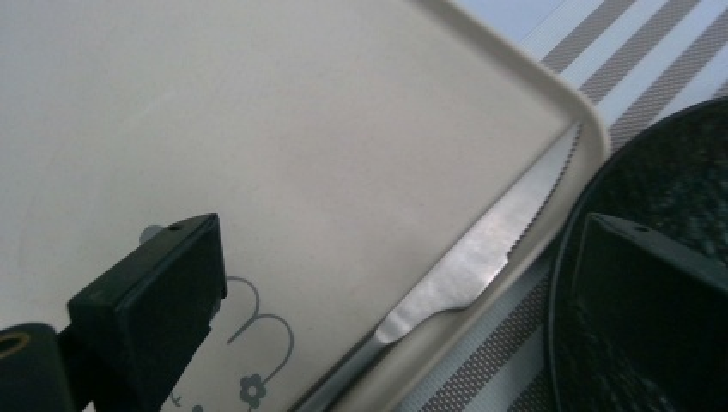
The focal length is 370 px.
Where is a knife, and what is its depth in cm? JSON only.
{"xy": [471, 263], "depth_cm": 15.8}
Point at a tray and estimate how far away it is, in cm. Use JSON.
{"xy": [340, 122], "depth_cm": 18.3}
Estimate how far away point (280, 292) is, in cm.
16.2
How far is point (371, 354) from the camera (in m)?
0.151
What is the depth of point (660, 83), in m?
0.177
